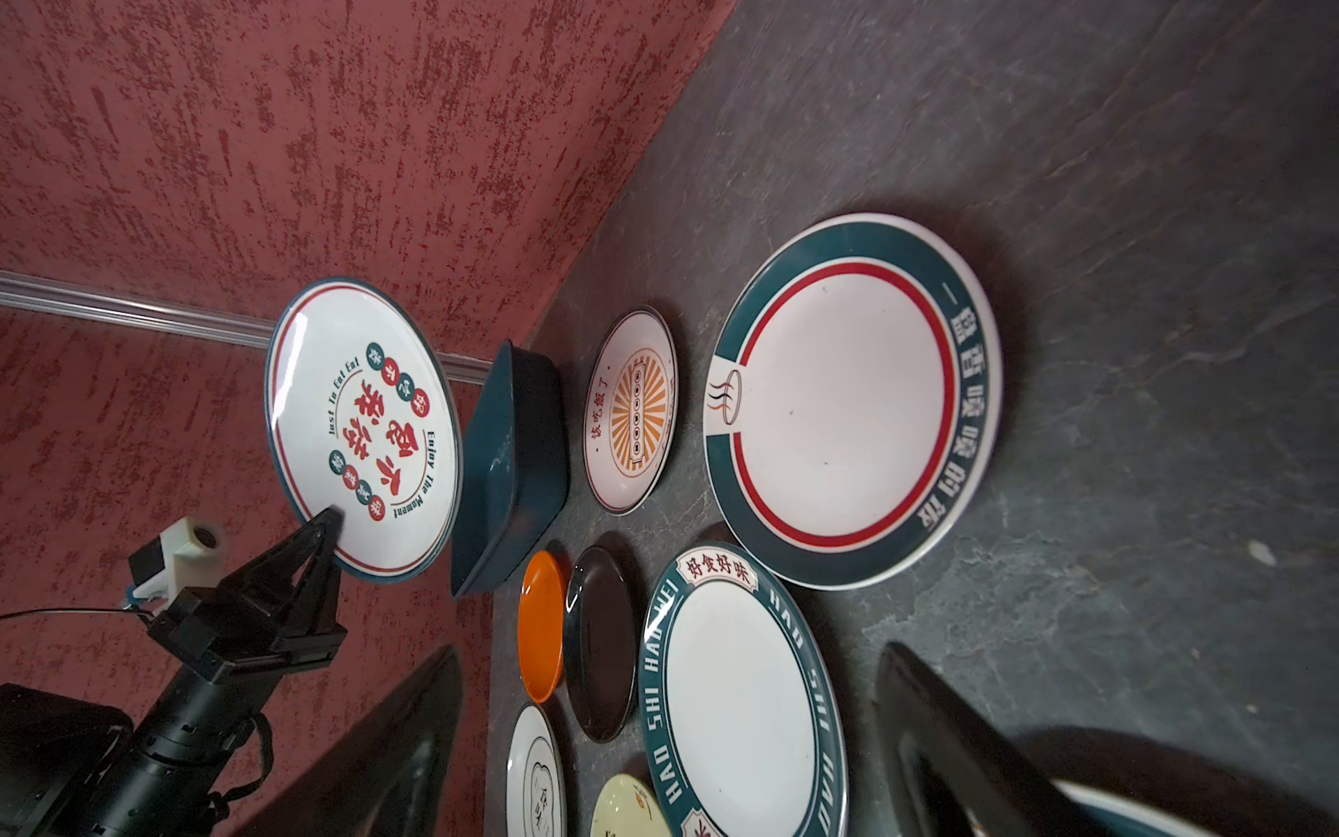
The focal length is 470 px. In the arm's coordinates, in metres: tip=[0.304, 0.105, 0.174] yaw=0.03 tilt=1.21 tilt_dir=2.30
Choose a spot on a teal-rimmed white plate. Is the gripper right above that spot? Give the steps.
Teal-rimmed white plate: pixel (853, 376)
Where the gripper would land: (1028, 630)
Offset right in the picture ~ -0.052 m
Offset up in the picture ~ 0.112 m
Picture right, in the arm's axes = (cos(yaw), sin(yaw)) = (cos(0.03), sin(0.03)) = (1.000, 0.030)
Picture up, in the arm's axes = (-sin(yaw), cos(yaw)) = (-0.030, 1.000)
Move = offset right * picture right + offset up * picture up = -0.052 * (1.000, 0.030) + 0.112 * (-0.030, 1.000) = (-0.055, 0.110) m
Goal = tip + move = (0.304, 0.105) + (-0.055, 0.110) = (0.249, 0.215) m
Length of the move = sqrt((-0.055)**2 + 0.110**2) = 0.123 m
Lined up (within 0.02 m)? 0.123 >= 0.02, so no
